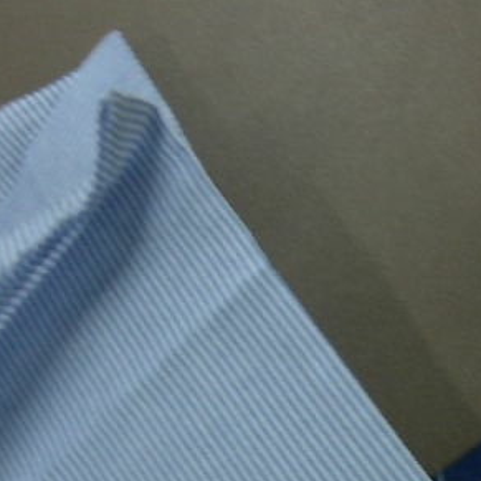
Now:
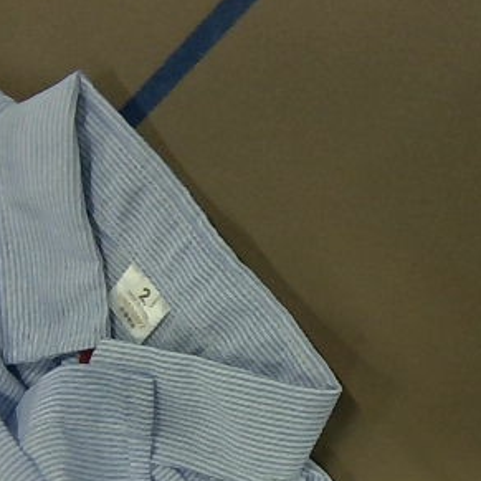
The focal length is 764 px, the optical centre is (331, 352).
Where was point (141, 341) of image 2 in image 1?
out of view
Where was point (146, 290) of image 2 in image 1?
out of view
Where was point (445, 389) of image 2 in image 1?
out of view
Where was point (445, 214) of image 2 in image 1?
out of view
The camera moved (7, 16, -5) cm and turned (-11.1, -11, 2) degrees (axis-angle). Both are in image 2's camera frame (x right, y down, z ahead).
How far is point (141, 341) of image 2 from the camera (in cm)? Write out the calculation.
Same point in image 1: out of view, so can't triangulate
Depth by eye ≈ 31.1 cm
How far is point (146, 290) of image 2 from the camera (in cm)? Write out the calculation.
Same point in image 1: out of view, so can't triangulate
Depth by eye ≈ 30.4 cm
